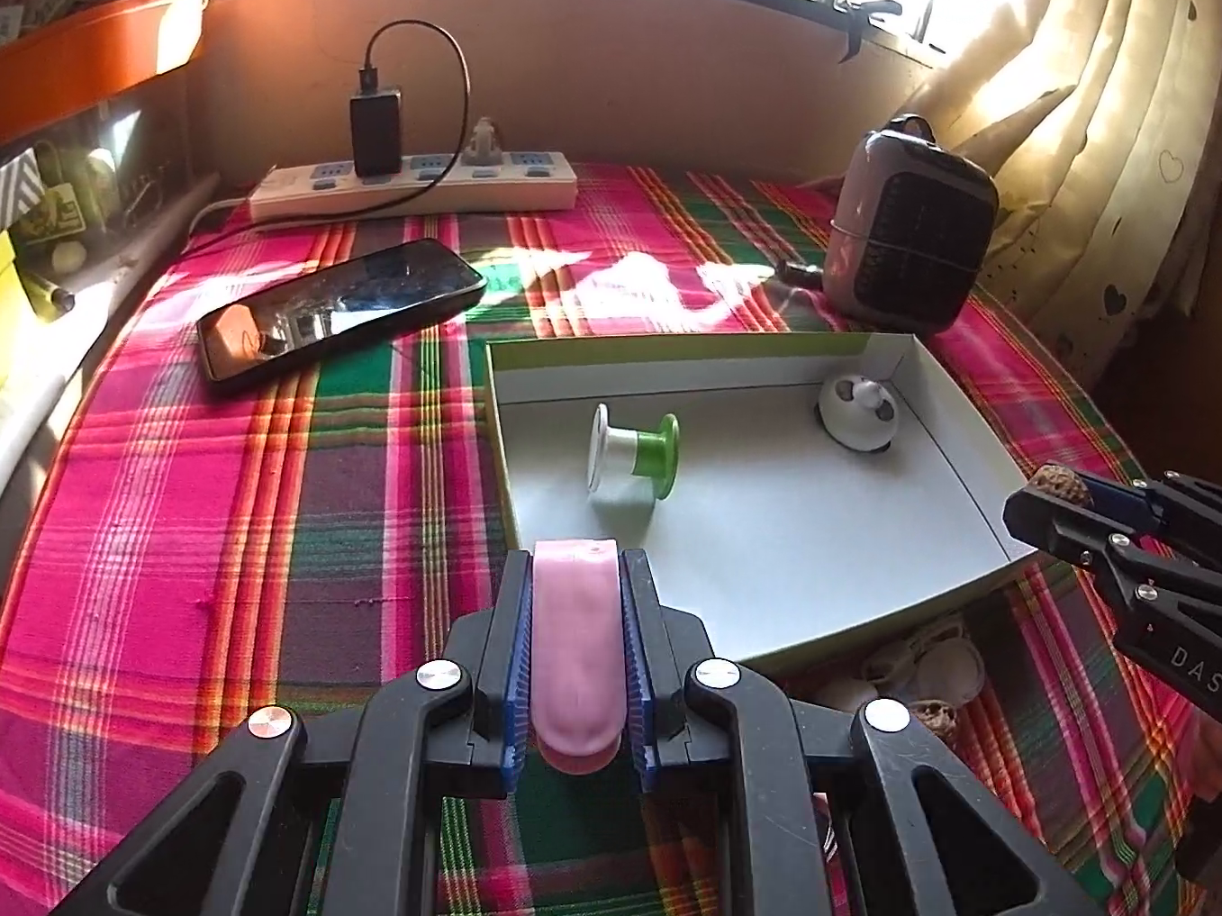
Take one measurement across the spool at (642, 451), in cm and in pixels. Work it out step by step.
Physical span ≈ 3.2 cm
Endpoints: (590, 447), (677, 455)
Span in pixels = √((677 − 590)² + (455 − 447)²) = 87 px
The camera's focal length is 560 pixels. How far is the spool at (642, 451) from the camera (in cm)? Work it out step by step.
Depth = focal length × physical span / span in pixels = 560 × 3.2 / 87 = 20.6 cm
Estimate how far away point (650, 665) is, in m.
0.079
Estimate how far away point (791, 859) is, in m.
0.042
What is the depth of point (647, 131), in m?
0.510
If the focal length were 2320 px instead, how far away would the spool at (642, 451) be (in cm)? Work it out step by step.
Depth = focal length × physical span / span in pixels = 2320 × 3.2 / 87 = 85.3 cm
